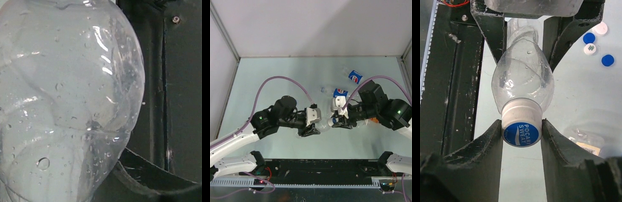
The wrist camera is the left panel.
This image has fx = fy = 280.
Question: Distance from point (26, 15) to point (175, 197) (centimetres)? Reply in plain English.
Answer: Roughly 6.1 cm in a straight line.

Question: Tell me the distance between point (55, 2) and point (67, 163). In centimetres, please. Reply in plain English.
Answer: Looks like 4.7 cm.

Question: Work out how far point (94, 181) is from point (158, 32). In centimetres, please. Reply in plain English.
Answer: About 34.6 cm.

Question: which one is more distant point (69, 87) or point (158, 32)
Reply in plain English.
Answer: Probably point (158, 32).

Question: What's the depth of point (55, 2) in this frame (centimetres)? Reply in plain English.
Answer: About 7.7 cm from the camera.

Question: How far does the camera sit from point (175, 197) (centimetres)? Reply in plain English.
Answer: It's 4.6 cm away.

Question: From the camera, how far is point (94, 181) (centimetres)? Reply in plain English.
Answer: 8.9 cm or so.

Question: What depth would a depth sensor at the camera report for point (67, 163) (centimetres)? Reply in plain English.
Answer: It's 8.3 cm away.

